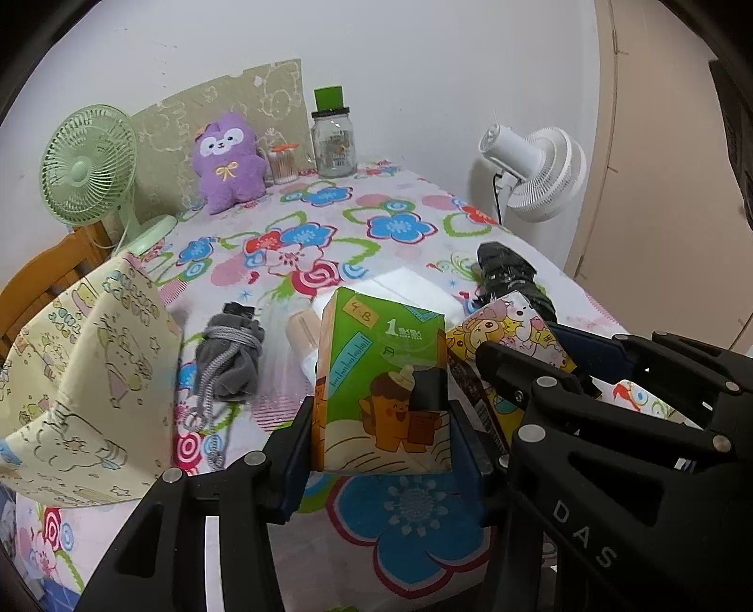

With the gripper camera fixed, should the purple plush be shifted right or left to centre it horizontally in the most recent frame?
right

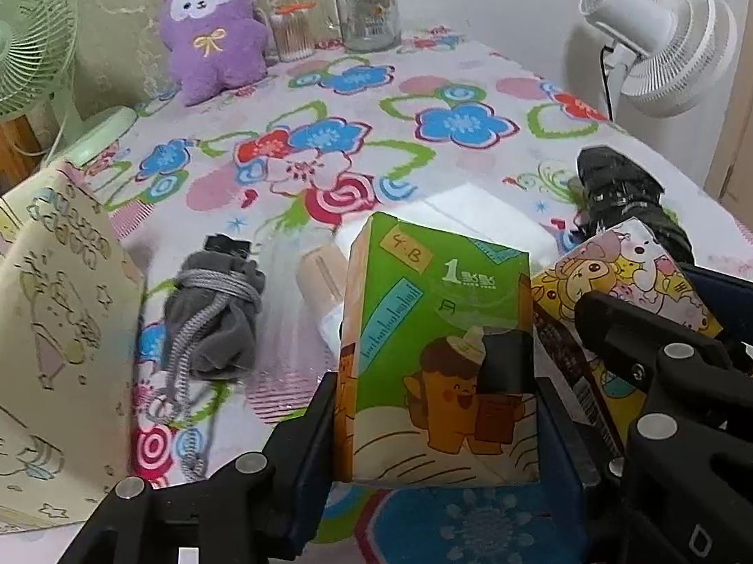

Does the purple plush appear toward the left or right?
left

